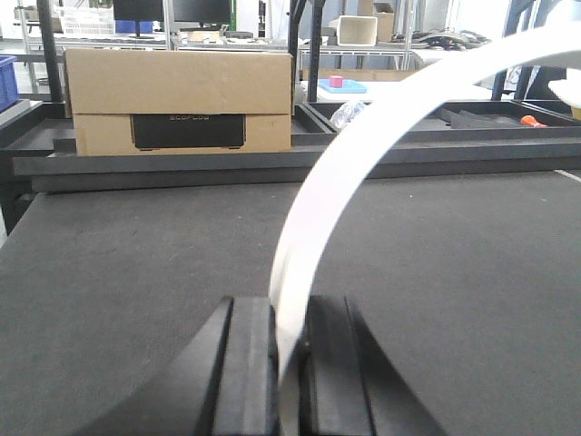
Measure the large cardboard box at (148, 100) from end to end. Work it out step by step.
True size ≈ 44.3 cm
Edges: (71, 102), (289, 99)
Size in the image = √((289 - 71)² + (102 - 99)²) = 218 px
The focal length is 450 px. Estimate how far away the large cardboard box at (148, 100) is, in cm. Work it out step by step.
Depth = focal length × true size / size in the image = 450 × 44.3 / 218 = 91.4 cm
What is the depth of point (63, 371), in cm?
49.6
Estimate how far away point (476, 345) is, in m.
0.544
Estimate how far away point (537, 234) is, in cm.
82.4
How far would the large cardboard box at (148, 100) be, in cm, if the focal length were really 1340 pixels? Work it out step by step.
Depth = focal length × true size / size in the image = 1340 × 44.3 / 218 = 272.3 cm
